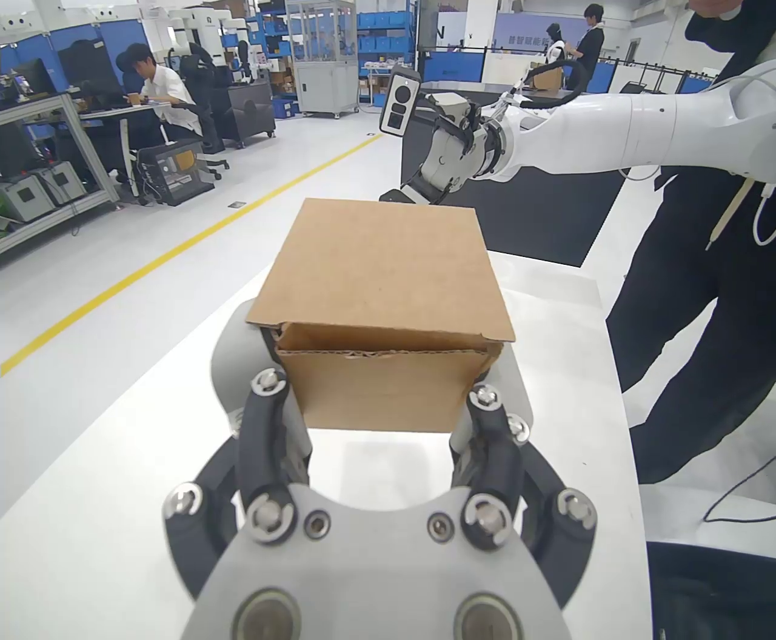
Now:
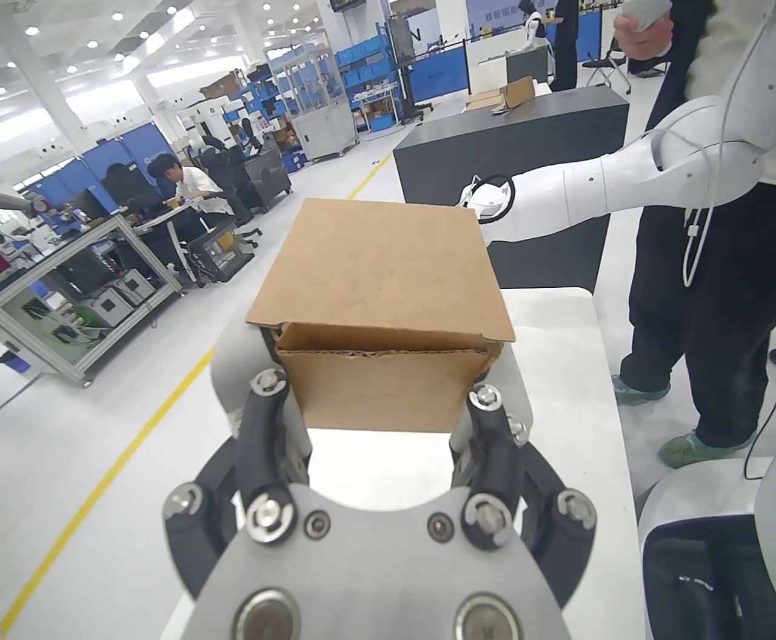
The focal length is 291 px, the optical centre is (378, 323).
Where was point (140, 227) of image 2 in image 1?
[88, 116]
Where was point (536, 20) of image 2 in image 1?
[558, 49]
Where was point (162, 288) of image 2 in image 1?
[96, 193]
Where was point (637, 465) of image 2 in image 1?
hidden
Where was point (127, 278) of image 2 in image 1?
[56, 170]
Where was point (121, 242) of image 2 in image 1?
[62, 131]
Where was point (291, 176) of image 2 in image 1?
[277, 121]
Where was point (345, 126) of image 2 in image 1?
[348, 90]
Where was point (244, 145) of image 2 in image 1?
[234, 70]
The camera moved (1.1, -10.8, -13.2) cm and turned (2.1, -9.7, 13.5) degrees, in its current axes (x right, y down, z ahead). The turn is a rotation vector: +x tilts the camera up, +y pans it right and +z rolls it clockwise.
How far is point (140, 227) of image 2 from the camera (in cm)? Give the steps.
Same point in image 1: (88, 116)
Lens distortion: too large to triangulate
Depth ~ 247.2 cm
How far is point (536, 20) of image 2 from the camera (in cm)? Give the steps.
Same point in image 1: (558, 49)
Lens distortion: too large to triangulate
Depth ~ 348.4 cm
